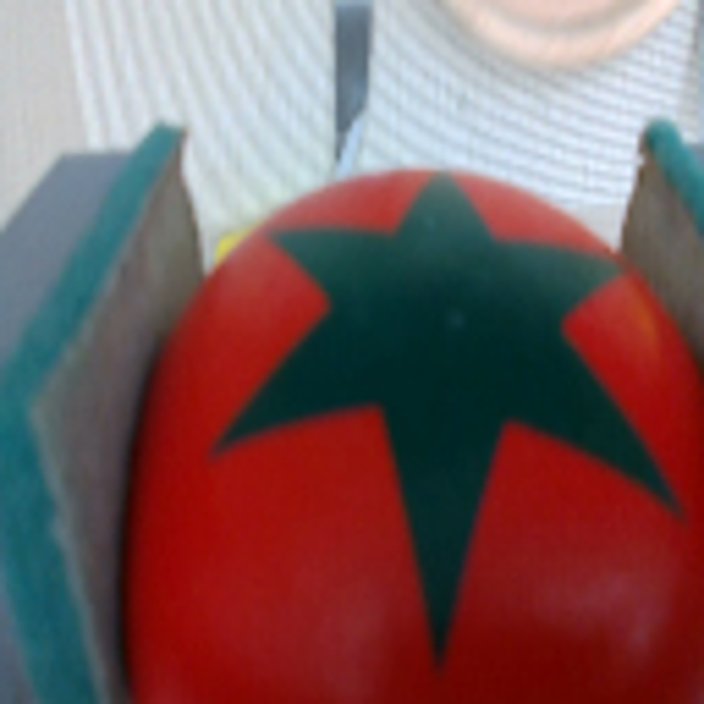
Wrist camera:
Q1. how far pixel column 470, row 112 from pixel column 167, row 24
[cm] Answer in a sentence.
A1. The actual distance between pixel column 470, row 112 and pixel column 167, row 24 is close to 11 cm.

Q2. Give the depth of pixel column 470, row 112 relative to the camera. [cm] Answer in a sentence.
A2. Looking through the camera, pixel column 470, row 112 is about 26 cm away.

Q3. Could you estimate how far pixel column 442, row 24 is from the camera? [cm] Tell me briefly.
A3. The depth of pixel column 442, row 24 is 24 cm.

Q4. Which one is less deep in the scene, pixel column 662, row 35 or pixel column 481, row 338? Answer in a sentence.
A4. Between pixel column 481, row 338 and pixel column 662, row 35, the nearer to the camera turns out to be pixel column 481, row 338.

Q5. Pixel column 481, row 338 is how far from pixel column 624, row 101? [cm] Answer in a sentence.
A5. As the crow flies, pixel column 624, row 101 to pixel column 481, row 338 is 23 cm.

Q6. How much is the distance from pixel column 662, row 35 to pixel column 442, row 24? [cm] Answer in a sentence.
A6. The Euclidean distance from pixel column 662, row 35 to pixel column 442, row 24 measures 8 cm.

Q7. What's the camera's distance to pixel column 167, row 24? [cm] Answer in a sentence.
A7. The photo places pixel column 167, row 24 at a depth of 25 cm.

